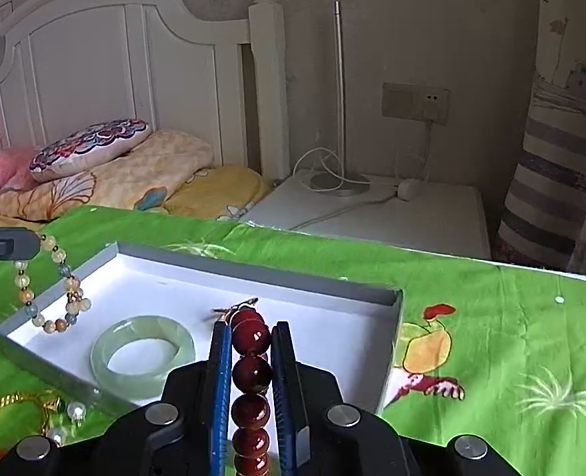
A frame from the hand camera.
Check whether the camera can see a green cloth. True or false?
=> true
